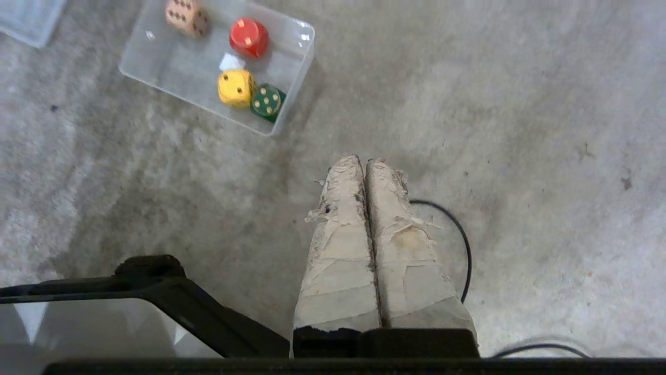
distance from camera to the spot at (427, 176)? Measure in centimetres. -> Roughly 56.4 centimetres from the viewpoint.
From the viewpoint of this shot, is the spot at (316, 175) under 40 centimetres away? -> no
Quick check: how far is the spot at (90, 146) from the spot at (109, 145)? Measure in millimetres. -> About 35 millimetres apart.
